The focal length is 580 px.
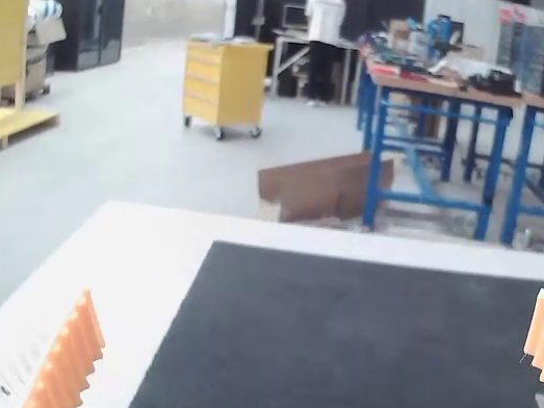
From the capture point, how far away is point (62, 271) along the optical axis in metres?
0.836

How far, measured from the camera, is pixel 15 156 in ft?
11.546

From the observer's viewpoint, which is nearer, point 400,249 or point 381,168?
point 400,249

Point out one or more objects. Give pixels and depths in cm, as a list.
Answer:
- bare grey concrete floor (117, 146): 392.4 cm
- yellow wheeled tool cart (225, 90): 430.1 cm

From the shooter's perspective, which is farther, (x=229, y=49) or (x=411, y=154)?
(x=229, y=49)

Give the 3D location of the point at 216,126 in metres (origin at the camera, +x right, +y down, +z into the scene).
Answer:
(-0.428, -0.594, 4.375)

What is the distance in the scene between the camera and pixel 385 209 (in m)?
3.099

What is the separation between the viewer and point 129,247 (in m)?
0.939

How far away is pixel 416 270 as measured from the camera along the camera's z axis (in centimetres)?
95.0

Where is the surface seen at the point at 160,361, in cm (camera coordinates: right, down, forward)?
(-13.4, 18.4, 64.3)

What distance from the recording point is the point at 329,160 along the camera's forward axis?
292.7cm

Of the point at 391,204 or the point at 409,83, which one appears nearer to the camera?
the point at 409,83

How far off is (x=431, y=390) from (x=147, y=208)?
0.686 m

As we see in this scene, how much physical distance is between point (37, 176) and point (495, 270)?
9.450 ft

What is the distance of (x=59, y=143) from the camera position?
389.9cm

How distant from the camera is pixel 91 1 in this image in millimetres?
6400

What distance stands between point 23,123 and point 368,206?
2.764m

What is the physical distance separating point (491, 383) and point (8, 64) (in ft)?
15.346
